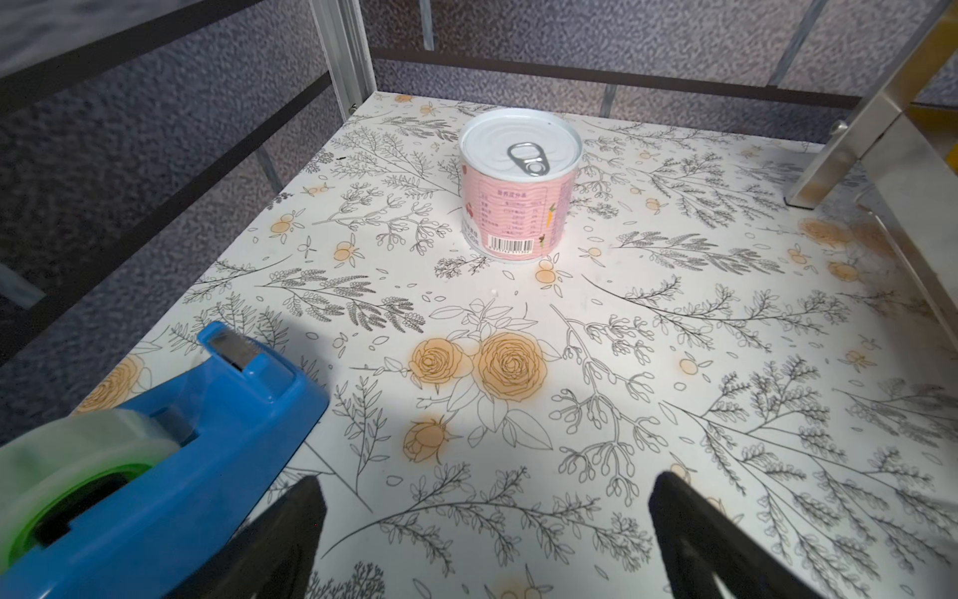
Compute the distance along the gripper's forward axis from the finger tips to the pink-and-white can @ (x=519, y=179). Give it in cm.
around 13 cm
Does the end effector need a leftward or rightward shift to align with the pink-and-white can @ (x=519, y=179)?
right
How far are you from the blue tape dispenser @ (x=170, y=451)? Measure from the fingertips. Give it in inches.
around 5 in
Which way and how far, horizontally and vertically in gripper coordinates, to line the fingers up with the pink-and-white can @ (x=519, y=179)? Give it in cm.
right by 2 cm; up by 6 cm
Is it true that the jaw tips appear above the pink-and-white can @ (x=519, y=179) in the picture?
no
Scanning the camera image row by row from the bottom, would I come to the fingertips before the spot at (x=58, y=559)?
no
